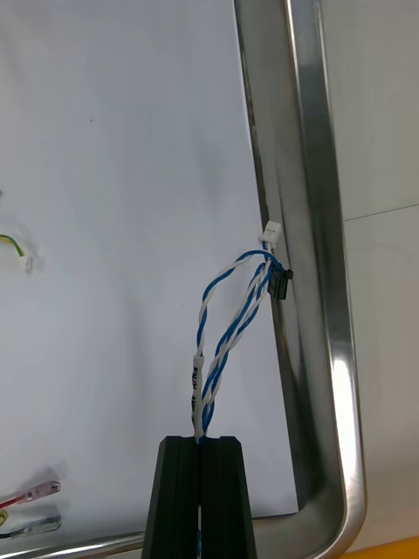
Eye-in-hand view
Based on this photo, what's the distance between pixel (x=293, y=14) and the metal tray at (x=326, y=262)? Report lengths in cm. 8.3 centimeters.
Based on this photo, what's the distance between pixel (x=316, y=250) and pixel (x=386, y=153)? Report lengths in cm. 6.5 centimeters.
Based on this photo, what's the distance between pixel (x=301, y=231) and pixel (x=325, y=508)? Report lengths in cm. 13.6 centimeters.
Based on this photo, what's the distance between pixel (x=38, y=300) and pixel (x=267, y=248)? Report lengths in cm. 10.4 centimeters.
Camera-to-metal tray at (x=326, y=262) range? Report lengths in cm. 12.9 centimeters.
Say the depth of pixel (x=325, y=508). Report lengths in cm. 16.6 centimeters.
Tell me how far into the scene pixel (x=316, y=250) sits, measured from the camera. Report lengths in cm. 12.8 centimeters.
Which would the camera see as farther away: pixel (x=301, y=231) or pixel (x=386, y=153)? Pixel (x=386, y=153).
